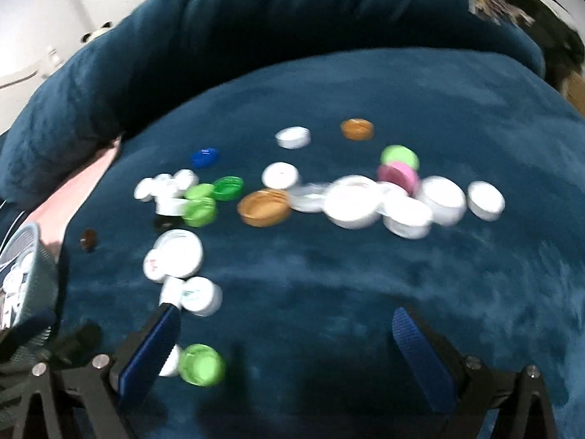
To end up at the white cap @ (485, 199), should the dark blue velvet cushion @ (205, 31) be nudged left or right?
Right

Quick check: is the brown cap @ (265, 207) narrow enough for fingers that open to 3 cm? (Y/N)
N

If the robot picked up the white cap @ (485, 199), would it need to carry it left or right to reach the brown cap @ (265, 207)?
Left

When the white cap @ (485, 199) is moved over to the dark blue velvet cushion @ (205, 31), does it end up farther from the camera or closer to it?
Farther

